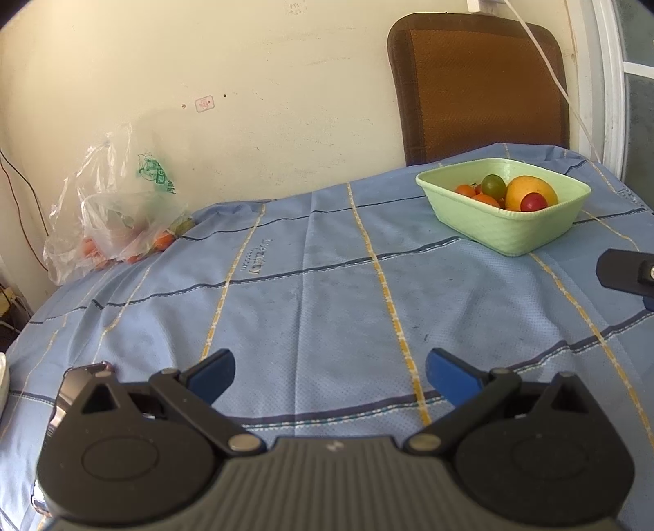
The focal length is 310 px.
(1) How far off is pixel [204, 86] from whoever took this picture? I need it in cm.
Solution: Roughly 40.3 centimetres
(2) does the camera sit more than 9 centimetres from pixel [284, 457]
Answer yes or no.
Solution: No
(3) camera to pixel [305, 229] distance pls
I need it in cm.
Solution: Roughly 39.9 centimetres
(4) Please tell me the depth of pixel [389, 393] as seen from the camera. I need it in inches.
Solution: Roughly 6.8 inches
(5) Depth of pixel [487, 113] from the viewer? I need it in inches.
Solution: Roughly 17.0 inches
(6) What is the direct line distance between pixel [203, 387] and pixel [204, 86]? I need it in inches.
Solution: Roughly 19.9 inches
